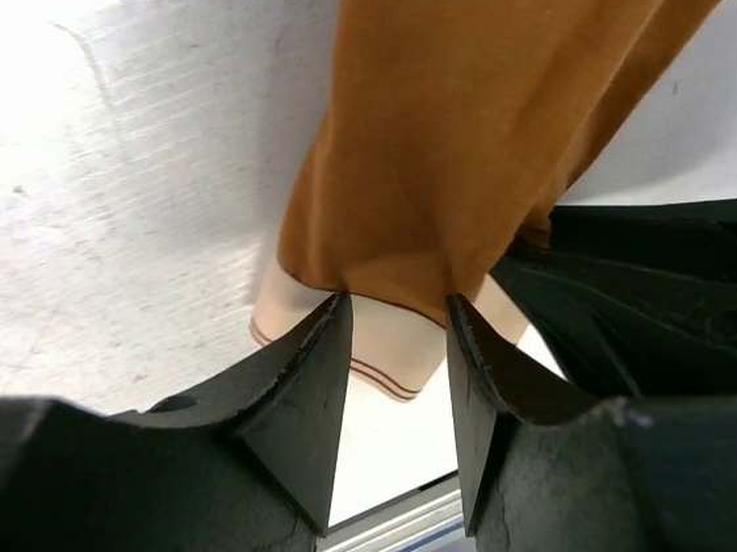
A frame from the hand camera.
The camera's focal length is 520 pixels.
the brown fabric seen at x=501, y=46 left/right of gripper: right
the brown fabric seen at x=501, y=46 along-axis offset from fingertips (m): 0.028
